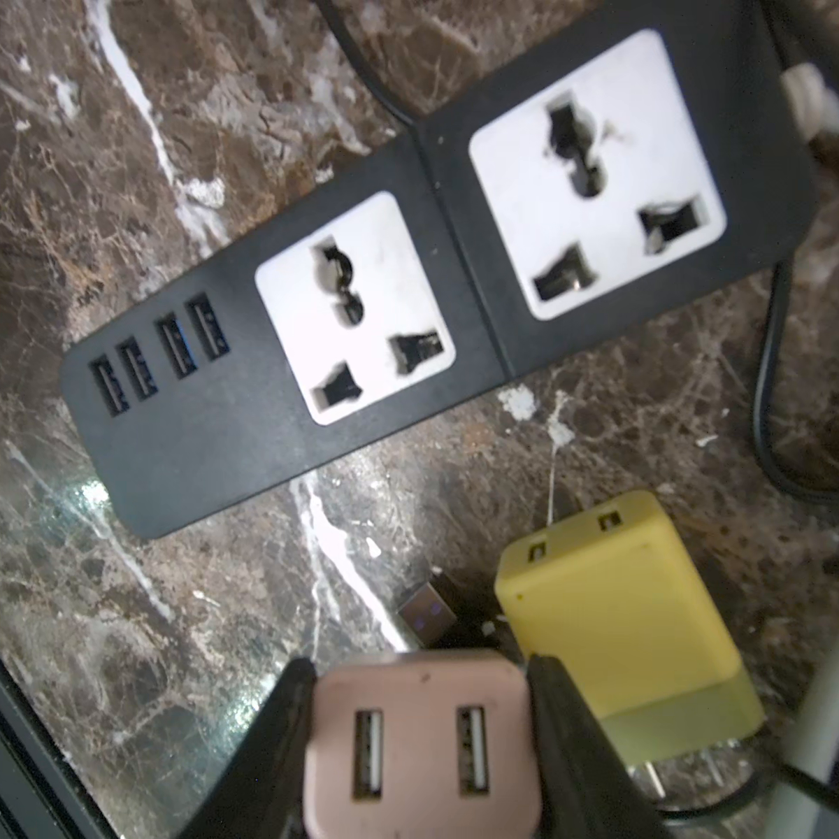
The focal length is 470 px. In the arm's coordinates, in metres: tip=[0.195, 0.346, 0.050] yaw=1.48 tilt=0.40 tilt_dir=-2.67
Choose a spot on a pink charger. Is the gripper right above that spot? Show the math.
Pink charger: at (415, 749)
Going straight down, the gripper lands at: (427, 686)
Error right in the picture: about 0.003 m
Error up in the picture: about 0.004 m
Picture right, in the arm's axes = (cos(yaw), sin(yaw)) = (cos(1.48), sin(1.48)) = (0.091, 0.996)
Picture up, in the arm's axes = (-sin(yaw), cos(yaw)) = (-0.996, 0.091)
Move = error right * picture right + error up * picture up = 0.003 * (0.091, 0.996) + 0.004 * (-0.996, 0.091) = (-0.004, 0.003) m
Goal = tip + move = (0.195, 0.346) + (-0.004, 0.003) = (0.191, 0.349) m
Distance to move = sqrt((-0.004)^2 + 0.003^2) = 0.005 m
Lined up (within 0.02 m)? 0.005 < 0.02, so yes
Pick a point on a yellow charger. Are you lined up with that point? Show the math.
Yellow charger: at (614, 603)
Going straight down, the gripper lands at: (427, 686)
Error right in the picture: about 0.037 m
Error up in the picture: about 0.015 m
Picture right, in the arm's axes = (cos(yaw), sin(yaw)) = (cos(1.48), sin(1.48)) = (0.091, 0.996)
Picture up, in the arm's axes = (-sin(yaw), cos(yaw)) = (-0.996, 0.091)
Move = error right * picture right + error up * picture up = 0.037 * (0.091, 0.996) + 0.015 * (-0.996, 0.091) = (-0.012, 0.038) m
Goal = tip + move = (0.195, 0.346) + (-0.012, 0.038) = (0.183, 0.384) m
Distance to move = sqrt((-0.012)^2 + 0.038^2) = 0.040 m
Lined up (within 0.02 m)? 0.040 >= 0.02, so no
